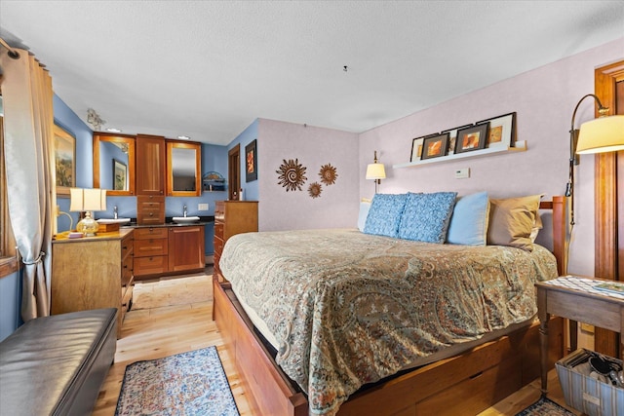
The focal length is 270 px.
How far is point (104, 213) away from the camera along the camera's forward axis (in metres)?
4.62

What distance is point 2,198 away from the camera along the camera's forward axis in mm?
1996

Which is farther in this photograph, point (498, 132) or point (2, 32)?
point (498, 132)

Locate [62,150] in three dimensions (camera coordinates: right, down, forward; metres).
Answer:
(-2.85, -0.66, 3.13)

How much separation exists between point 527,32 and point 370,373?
2.39m

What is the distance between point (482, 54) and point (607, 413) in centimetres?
242

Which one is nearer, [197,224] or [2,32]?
[2,32]

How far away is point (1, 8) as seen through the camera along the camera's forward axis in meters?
1.64

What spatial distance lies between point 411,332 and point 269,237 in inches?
64.1

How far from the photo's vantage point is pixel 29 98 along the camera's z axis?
2.02 meters

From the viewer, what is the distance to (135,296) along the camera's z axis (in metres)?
3.56

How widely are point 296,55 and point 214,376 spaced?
8.11ft

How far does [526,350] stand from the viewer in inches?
71.1

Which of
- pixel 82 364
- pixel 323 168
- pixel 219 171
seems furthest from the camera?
pixel 219 171

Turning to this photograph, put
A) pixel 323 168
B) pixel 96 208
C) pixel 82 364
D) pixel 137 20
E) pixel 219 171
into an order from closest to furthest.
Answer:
pixel 82 364
pixel 137 20
pixel 96 208
pixel 323 168
pixel 219 171

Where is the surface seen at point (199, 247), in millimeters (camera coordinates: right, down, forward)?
(-1954, 694, 4746)

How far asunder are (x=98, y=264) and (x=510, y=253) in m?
3.26

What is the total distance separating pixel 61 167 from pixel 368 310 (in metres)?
3.72

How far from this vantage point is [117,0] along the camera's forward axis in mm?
1582

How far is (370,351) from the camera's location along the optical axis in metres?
1.16

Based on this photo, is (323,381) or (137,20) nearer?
(323,381)

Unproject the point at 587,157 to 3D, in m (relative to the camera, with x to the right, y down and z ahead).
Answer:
(2.11, -0.39, 2.10)

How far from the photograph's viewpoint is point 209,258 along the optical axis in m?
5.34
